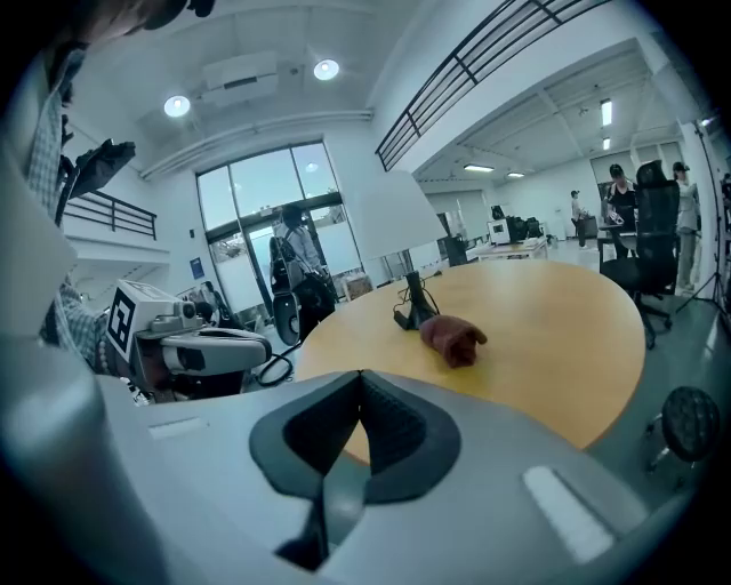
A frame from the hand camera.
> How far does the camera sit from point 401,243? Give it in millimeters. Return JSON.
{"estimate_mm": 295}
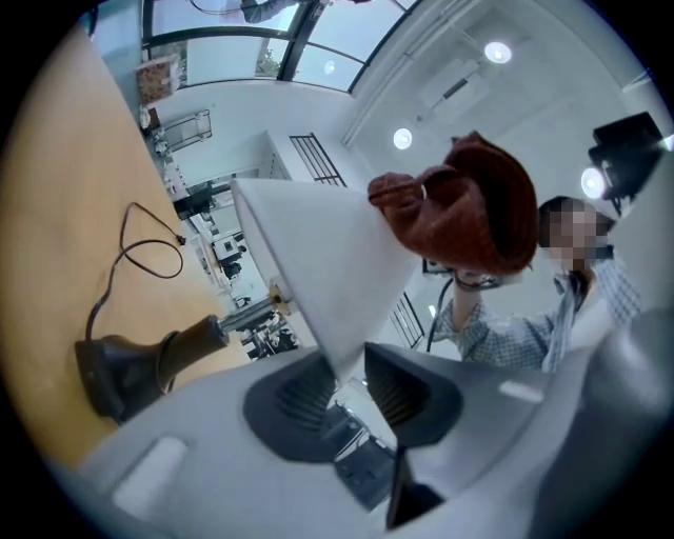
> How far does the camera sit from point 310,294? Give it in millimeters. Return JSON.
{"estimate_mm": 91}
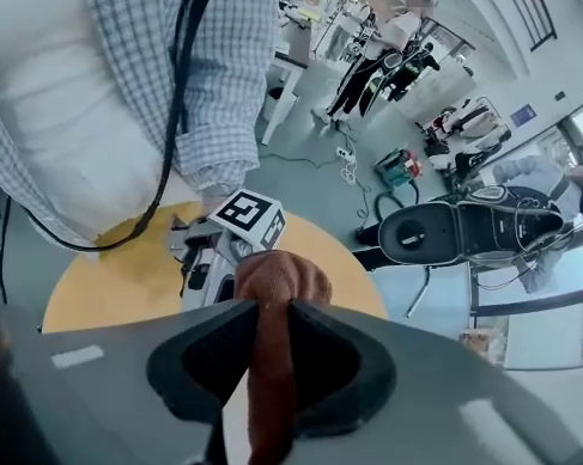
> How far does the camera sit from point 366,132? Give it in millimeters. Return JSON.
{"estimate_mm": 2081}
